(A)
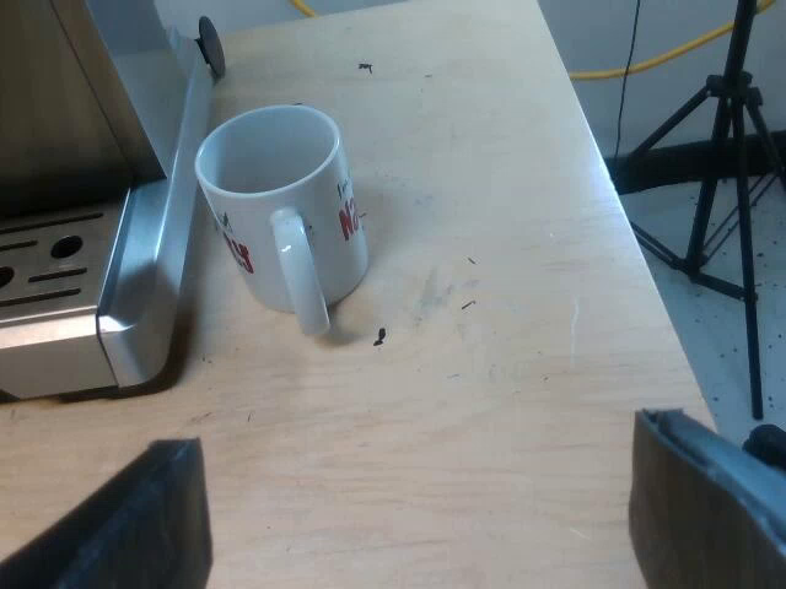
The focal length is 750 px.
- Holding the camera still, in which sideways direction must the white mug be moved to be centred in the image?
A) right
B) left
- A
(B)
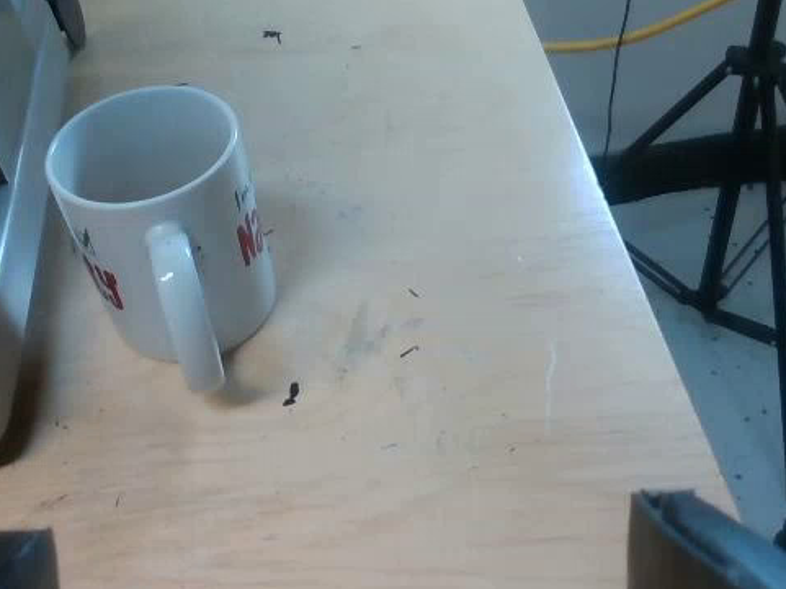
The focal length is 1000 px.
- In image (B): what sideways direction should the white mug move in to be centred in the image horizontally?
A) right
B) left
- A
